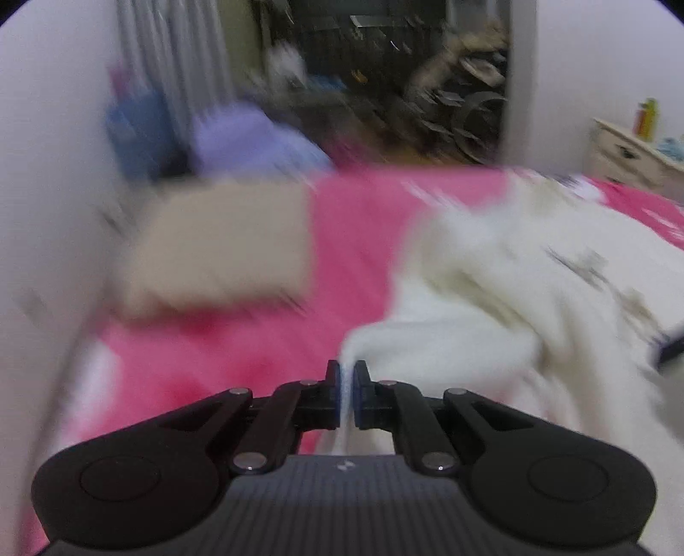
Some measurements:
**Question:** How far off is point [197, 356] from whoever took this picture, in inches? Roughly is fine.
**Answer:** 10 in, roughly.

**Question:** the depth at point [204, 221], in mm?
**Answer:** Maybe 357 mm.

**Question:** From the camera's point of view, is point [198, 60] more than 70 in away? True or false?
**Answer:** False.

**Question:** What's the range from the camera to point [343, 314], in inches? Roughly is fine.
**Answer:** Point [343, 314] sits about 11 in away.

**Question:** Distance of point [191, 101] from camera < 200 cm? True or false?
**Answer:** True.

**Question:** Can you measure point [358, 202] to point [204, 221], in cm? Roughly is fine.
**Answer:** Straight line: 20 cm.

